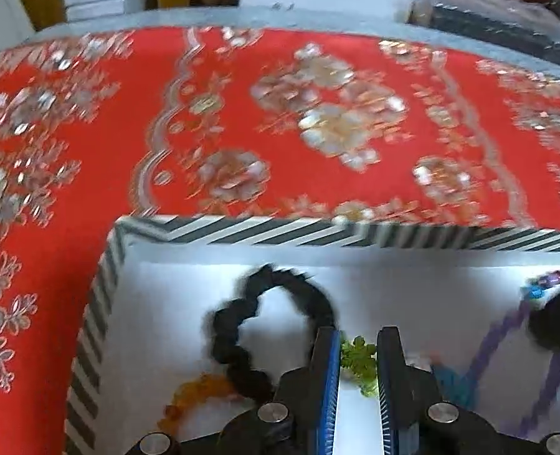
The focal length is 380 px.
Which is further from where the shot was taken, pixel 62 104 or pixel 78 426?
pixel 62 104

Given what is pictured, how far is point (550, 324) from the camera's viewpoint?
125 millimetres

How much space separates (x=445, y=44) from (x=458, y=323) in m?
0.389

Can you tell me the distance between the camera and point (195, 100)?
294 millimetres

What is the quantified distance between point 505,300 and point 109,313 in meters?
0.208

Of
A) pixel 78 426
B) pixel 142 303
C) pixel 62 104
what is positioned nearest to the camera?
pixel 78 426

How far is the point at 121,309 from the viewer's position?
168 millimetres

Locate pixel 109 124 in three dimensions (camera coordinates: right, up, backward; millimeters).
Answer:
(-136, 78, -272)

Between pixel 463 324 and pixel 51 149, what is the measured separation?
30.5 cm

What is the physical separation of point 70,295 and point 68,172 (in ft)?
0.318

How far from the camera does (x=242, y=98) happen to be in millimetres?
296

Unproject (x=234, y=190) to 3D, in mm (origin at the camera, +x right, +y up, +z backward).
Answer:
(-28, 23, -236)

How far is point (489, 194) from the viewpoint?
0.248m

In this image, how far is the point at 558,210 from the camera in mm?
244

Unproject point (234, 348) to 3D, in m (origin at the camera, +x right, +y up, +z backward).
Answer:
(-0.021, -0.051, -0.157)

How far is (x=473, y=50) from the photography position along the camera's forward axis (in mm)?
423

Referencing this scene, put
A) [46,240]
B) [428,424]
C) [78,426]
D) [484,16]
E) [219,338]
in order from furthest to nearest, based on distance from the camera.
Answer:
[484,16] → [46,240] → [219,338] → [78,426] → [428,424]

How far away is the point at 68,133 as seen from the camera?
0.266 metres

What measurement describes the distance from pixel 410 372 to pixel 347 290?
10.2 centimetres

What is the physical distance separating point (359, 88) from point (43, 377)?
0.317m

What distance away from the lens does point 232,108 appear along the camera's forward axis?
0.946 feet

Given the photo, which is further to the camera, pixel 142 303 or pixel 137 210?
pixel 137 210

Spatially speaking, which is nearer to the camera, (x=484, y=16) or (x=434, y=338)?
(x=434, y=338)
